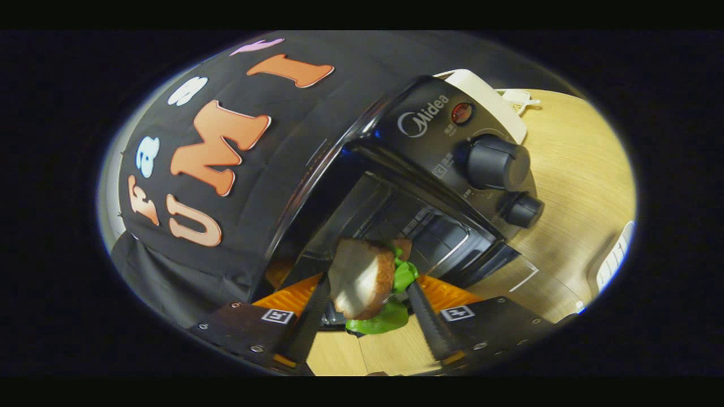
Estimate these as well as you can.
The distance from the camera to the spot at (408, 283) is 4.6 in.
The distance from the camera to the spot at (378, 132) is 2.7 in.
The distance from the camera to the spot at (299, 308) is 3.4 in.
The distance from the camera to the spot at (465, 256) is 6.8 in.
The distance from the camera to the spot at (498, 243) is 6.0 in.
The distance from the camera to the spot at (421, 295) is 3.8 in.
